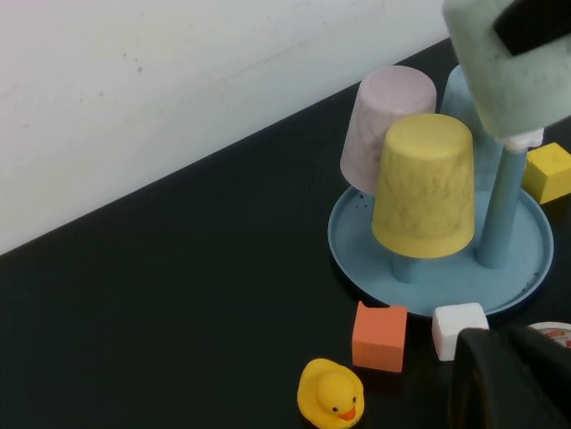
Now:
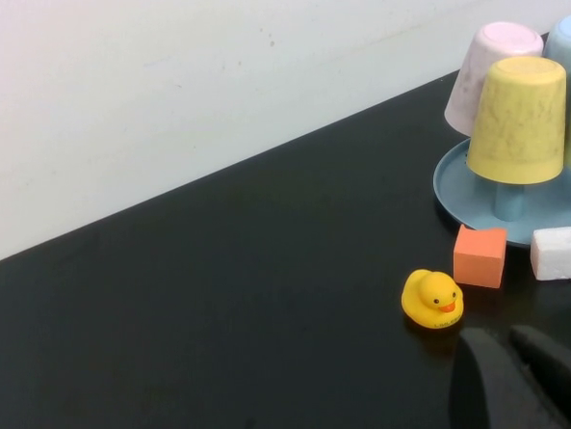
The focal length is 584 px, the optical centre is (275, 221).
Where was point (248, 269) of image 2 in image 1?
[122, 362]
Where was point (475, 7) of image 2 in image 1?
[365, 20]
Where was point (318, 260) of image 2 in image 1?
[204, 345]
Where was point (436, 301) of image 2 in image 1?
[335, 409]
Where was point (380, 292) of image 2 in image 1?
[274, 386]
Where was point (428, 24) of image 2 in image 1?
[316, 41]
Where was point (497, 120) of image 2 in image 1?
[393, 193]
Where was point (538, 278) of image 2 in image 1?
[441, 359]
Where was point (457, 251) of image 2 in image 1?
[356, 338]
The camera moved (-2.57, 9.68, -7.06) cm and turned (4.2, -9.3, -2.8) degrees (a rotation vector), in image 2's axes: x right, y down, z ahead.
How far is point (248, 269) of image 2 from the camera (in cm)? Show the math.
In image 1: (122, 362)
Lens distortion: small
Corrected for the turn = (122, 362) rotated by (-4.2, 9.3, 2.8) degrees = (210, 398)
Disparity in y = 398 - 269 = 129 px
Pixels from centre = 398 - 221 = 177 px
Depth = (focal length × move down - pixels from centre × move ahead) / disparity = (584 × 9.68 - 177 × (-7.06)) / 129 = (5653.12 - (-1249.62)) / 129 = 6902.74 / 129 = 53.5 cm
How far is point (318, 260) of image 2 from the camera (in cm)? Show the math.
In image 1: (204, 345)
Lens distortion: small
Corrected for the turn = (204, 345) rotated by (-4.2, 9.3, 2.8) degrees = (292, 388)
Disparity in y = 388 - 260 = 128 px
Pixels from centre = 388 - 221 = 167 px
Depth = (focal length × move down - pixels from centre × move ahead) / disparity = (584 × 9.68 - 167 × (-7.06)) / 128 = (5653.12 - (-1179.02)) / 128 = 6832.14 / 128 = 53.4 cm
